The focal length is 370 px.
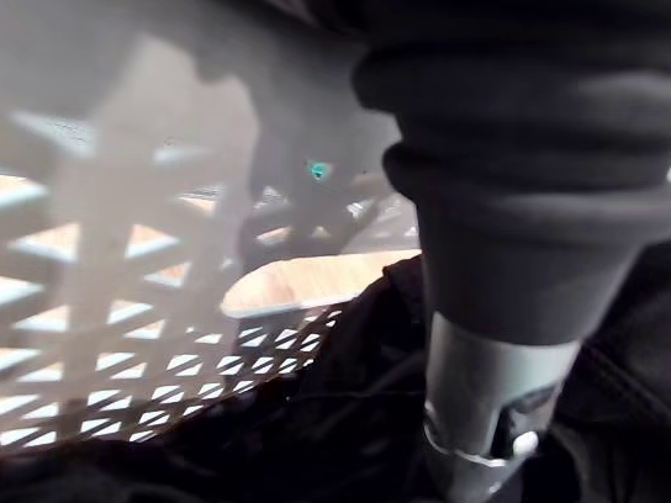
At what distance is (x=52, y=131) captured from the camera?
0.208ft

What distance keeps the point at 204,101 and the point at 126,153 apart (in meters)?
0.018

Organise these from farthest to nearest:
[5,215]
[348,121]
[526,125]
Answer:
1. [348,121]
2. [5,215]
3. [526,125]

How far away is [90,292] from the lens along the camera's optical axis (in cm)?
9.8

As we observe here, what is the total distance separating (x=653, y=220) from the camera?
2.16 inches

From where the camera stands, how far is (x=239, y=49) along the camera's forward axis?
0.221 feet

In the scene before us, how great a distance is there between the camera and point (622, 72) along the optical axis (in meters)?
0.042

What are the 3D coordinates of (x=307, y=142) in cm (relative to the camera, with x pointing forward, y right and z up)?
(9.0, -0.7, 2.6)

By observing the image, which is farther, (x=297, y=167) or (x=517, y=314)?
(x=297, y=167)

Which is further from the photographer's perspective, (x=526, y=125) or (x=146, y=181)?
(x=146, y=181)

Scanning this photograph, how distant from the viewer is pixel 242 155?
8.5cm

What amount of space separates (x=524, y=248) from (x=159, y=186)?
0.240 ft

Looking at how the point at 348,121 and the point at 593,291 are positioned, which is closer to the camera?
the point at 593,291

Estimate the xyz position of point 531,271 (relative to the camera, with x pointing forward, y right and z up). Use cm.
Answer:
(6.0, 3.2, -0.3)

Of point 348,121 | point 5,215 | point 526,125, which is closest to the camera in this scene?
point 526,125

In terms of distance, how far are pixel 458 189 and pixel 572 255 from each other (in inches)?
0.81

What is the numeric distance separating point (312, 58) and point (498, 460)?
98 millimetres

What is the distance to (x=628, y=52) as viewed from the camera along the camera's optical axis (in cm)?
4.1

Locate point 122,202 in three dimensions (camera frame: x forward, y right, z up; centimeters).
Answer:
(8.1, -4.5, 1.0)

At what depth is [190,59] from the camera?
0.213 ft

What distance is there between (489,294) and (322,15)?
0.173 ft

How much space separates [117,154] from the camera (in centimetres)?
7.2

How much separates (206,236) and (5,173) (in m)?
0.041
